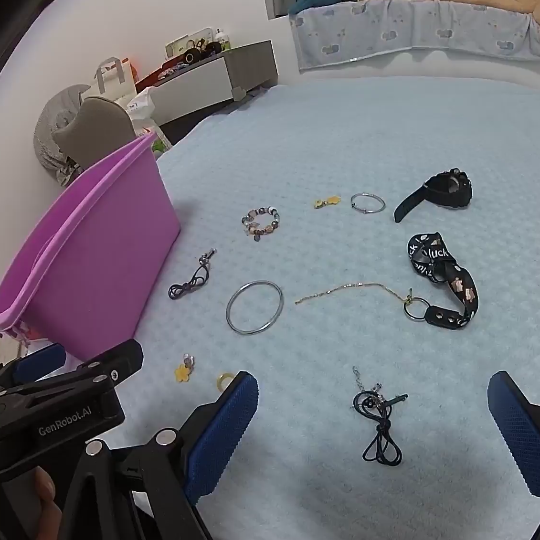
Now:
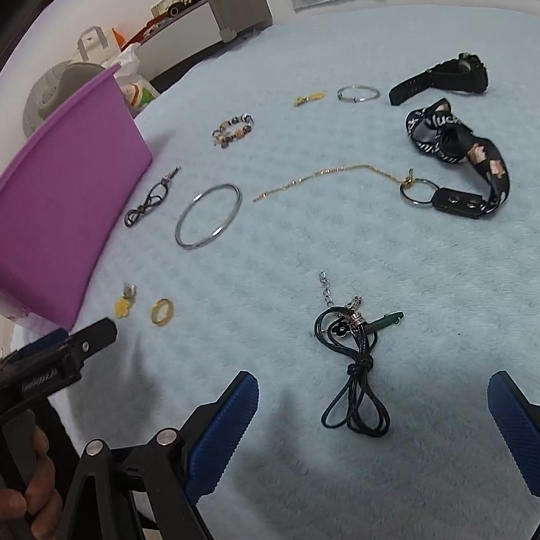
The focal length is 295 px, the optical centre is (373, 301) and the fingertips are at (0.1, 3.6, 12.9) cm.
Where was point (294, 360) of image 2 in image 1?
[340, 423]
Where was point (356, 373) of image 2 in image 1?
[382, 430]
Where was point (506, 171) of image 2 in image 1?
[476, 295]
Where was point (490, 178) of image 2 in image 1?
[465, 302]
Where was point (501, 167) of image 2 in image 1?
[472, 293]
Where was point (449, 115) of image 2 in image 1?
[440, 249]
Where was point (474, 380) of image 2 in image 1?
[449, 434]
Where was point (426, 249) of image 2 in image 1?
[421, 352]
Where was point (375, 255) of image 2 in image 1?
[389, 356]
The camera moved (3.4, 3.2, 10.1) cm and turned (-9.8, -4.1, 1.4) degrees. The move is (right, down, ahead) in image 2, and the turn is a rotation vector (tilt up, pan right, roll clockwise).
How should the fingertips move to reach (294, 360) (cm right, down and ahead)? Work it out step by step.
In image 1: (340, 423)
Lens distortion: small
Without the rotation = (340, 423) rotated by (9.8, 4.1, -1.4) degrees = (365, 367)
Shift in x = 365 - 294 = 71 px
Pixels from centre = 365 - 373 = -8 px
Depth = (focal length × move right - pixels from centre × move ahead) / shift = (295 × 3.4 - (-8) × 10.1) / 71 = (1003 - (-80.8)) / 71 = 1083.8 / 71 = 15.3 cm
Right of the camera ≈ -4.2 cm
Down from the camera ≈ 3.2 cm
From the fingertips = (right, down, depth) - fingertips = (-4.2, 3.2, 15.3) - (0.1, 3.6, 12.9) = (-4.3, -0.4, 2.4) cm
Between the fingers? no
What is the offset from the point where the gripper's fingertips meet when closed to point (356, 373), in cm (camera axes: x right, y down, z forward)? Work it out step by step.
In image 1: (382, 430)
Lens distortion: small
Without the rotation = (382, 430) rotated by (9.8, 4.1, -1.4) degrees = (405, 374)
Shift in x = 405 - 356 = 49 px
Pixels from centre = 405 - 373 = 32 px
Depth = (focal length × move right - pixels from centre × move ahead) / shift = (295 × 3.4 - 32 × 10.1) / 49 = (1003 - 323.2) / 49 = 679.8 / 49 = 13.9 cm
Right of the camera = (x - centre x) × depth / focal length = (356 - 373) × 13.9 / 295 = -0.8 cm
Down from the camera = (y - centre y) × depth / focal length = (373 - 301) × 13.9 / 295 = 3.4 cm
From the fingertips = (right, down, depth) - fingertips = (-0.8, 3.4, 13.9) - (0.1, 3.6, 12.9) = (-0.9, -0.2, 1.0) cm
Between the fingers? maybe
